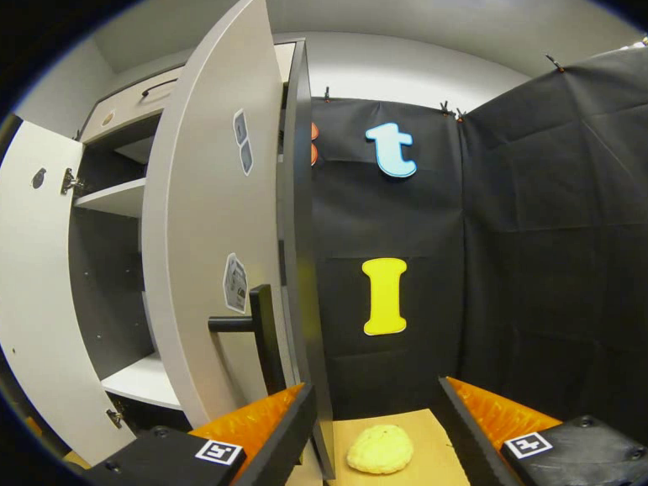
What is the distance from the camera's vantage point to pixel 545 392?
51.5 cm

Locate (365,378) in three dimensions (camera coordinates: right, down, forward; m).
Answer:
(0.149, 0.618, 0.948)

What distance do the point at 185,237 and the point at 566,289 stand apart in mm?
870

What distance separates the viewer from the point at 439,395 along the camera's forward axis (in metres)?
0.11

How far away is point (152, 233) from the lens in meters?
0.10

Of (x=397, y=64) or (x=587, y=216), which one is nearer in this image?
(x=587, y=216)

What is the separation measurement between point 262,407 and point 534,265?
87.9cm

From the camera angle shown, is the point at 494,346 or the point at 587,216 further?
the point at 494,346

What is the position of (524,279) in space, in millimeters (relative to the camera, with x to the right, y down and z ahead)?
(646, 125, 689)

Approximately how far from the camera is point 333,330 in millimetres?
962

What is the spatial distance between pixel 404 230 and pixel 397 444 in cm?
82.5

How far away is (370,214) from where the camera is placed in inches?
38.88

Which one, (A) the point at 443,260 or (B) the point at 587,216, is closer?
(B) the point at 587,216

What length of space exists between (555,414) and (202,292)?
1.03m

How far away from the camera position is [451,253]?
3.215 feet

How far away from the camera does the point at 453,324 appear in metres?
0.97

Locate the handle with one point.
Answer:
[260,332]

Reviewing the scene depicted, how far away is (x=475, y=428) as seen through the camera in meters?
0.07
